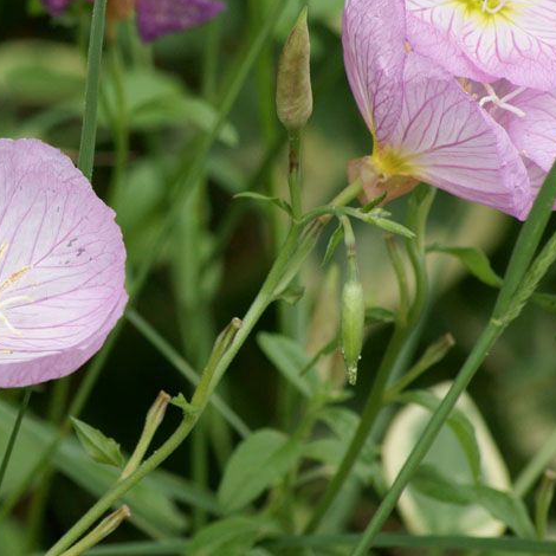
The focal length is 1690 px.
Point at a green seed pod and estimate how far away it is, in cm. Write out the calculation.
Pixel: (295, 77)
Opposite edges: (291, 134), (304, 7)
Size in pixels = √((304 - 291)² + (134 - 7)²) = 128 px
True size ≈ 2.0 cm
Depth = focal length · true size / size in pixels = 1690 · 2.0 / 128 = 26.4 cm
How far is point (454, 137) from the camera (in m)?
0.268
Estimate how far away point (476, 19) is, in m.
0.292
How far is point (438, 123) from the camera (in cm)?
26.8
